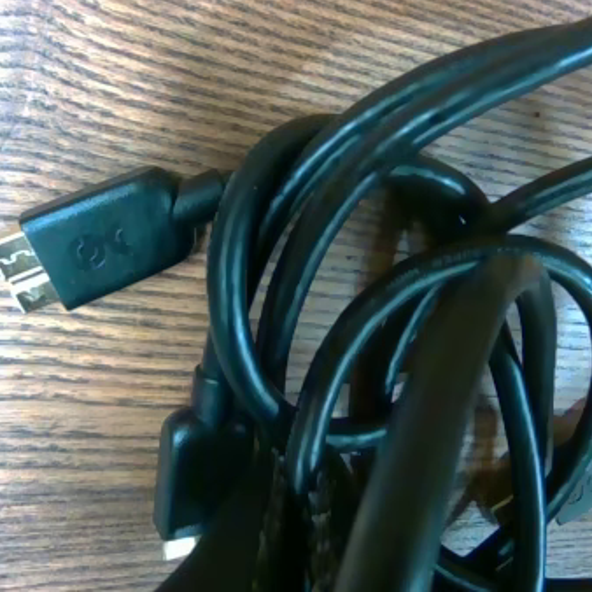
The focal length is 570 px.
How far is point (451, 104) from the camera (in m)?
0.076
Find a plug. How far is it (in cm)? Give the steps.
Pixel: (100, 239)
Opposite edges: (93, 185), (132, 283)
Apparent span = sqrt((132 - 93)^2 + (283 - 185)^2) = 105 px
Real span: about 1.5 cm
Depth = focal length * real span / apparent span = 570 * 1.5 / 105 = 8.1 cm
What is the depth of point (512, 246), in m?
0.086
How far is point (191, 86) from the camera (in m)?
0.087
